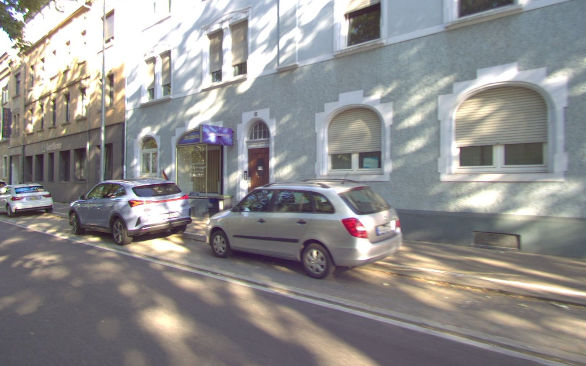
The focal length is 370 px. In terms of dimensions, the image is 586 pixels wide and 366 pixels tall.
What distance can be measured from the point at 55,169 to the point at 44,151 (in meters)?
2.64

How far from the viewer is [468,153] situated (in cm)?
892

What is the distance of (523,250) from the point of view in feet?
25.2

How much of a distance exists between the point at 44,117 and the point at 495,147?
28.6m

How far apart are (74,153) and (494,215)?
22.8 metres

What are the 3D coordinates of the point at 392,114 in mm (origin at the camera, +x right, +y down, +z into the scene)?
(2493, -1688, 9413)

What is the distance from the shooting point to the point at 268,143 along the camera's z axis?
40.1ft

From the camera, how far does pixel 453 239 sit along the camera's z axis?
849 centimetres

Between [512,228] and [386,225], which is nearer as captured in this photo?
[386,225]

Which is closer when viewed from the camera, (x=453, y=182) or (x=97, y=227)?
(x=453, y=182)

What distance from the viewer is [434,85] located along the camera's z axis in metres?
8.79

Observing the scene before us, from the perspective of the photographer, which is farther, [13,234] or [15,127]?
[15,127]

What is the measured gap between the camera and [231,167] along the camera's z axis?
1310 cm

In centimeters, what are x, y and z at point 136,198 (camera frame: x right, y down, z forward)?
(-381, 36, 882)

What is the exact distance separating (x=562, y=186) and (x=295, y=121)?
6.67 m

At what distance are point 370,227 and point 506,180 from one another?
4.02 metres

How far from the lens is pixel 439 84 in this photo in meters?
8.70

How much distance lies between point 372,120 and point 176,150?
8824mm

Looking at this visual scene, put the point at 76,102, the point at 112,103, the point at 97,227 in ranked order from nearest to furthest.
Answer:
1. the point at 97,227
2. the point at 112,103
3. the point at 76,102

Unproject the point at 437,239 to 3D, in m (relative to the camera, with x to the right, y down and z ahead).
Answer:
(3.30, 1.26, 8.71)

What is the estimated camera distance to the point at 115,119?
18.4m

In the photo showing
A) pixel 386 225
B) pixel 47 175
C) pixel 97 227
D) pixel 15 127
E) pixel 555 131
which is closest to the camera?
pixel 386 225

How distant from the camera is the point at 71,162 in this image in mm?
22079
